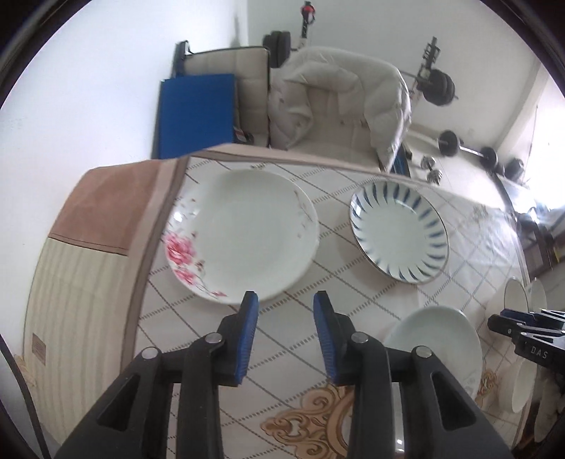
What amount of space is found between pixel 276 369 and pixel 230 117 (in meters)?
0.816

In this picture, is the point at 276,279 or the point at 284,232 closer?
the point at 276,279

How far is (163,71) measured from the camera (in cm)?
56.4

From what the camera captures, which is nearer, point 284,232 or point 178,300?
point 178,300

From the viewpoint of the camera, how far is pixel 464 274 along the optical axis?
28.0 centimetres

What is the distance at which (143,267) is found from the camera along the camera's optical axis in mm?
275

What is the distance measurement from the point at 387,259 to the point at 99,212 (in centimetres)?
53.6

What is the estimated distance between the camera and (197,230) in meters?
0.304

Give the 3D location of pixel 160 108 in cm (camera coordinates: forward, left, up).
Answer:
(62.9, 48.4, 51.3)

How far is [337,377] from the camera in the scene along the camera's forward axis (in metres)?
0.075

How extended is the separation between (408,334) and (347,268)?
0.123 metres

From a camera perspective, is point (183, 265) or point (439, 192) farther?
point (439, 192)

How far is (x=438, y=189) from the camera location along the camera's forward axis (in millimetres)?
371

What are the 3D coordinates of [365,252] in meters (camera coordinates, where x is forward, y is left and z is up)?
(0.294, -0.116, -0.018)

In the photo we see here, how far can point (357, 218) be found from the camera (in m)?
0.322

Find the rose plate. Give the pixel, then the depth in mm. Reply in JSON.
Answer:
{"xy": [244, 233], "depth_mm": 307}

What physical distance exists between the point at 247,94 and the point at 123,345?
92.9cm

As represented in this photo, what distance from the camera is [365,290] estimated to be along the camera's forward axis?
0.270 m
